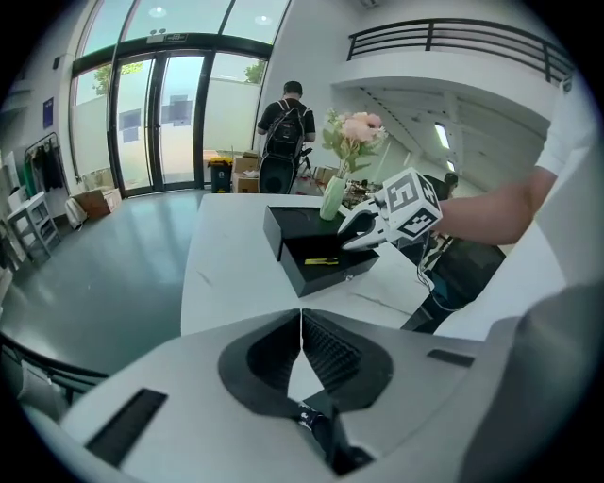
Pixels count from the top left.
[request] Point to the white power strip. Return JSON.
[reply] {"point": null}
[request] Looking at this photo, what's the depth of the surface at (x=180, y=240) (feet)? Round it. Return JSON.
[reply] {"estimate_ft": 4}
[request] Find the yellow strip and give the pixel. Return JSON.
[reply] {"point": [321, 261]}
